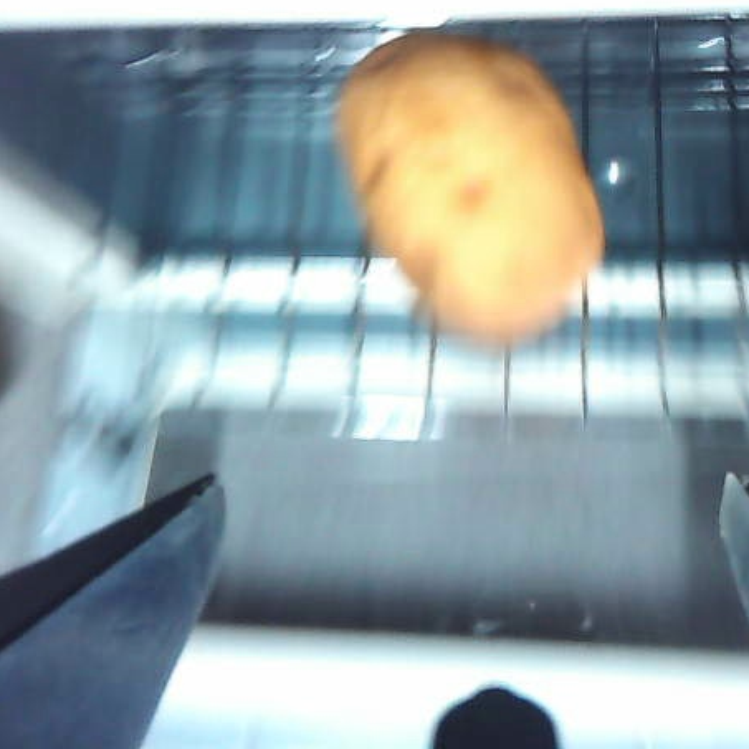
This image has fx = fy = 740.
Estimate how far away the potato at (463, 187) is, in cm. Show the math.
Physical size ~ 5.6 cm
Opposite edges: (368, 218), (577, 150)
Size in the image = sqrt((577 - 368)**2 + (218 - 150)**2) = 220 px
Distance = focal length * physical size / size in the image = 740 * 5.6 / 220 = 18.8 cm
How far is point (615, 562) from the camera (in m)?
0.281
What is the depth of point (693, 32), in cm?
26.9
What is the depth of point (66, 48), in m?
0.228
